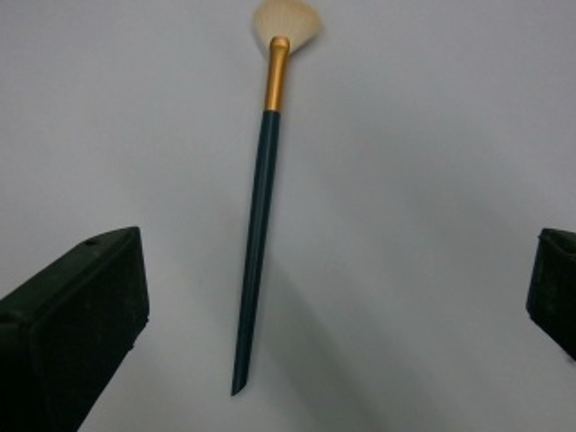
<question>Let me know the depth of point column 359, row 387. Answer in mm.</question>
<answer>About 141 mm.</answer>
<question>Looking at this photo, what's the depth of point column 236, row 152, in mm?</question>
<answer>About 162 mm.</answer>
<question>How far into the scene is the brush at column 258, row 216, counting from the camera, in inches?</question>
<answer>About 6.0 in.</answer>
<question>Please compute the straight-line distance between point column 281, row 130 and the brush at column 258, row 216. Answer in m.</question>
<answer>About 0.039 m.</answer>
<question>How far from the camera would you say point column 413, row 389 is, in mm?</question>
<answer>About 140 mm.</answer>
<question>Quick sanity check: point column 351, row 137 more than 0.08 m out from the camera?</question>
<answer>Yes.</answer>
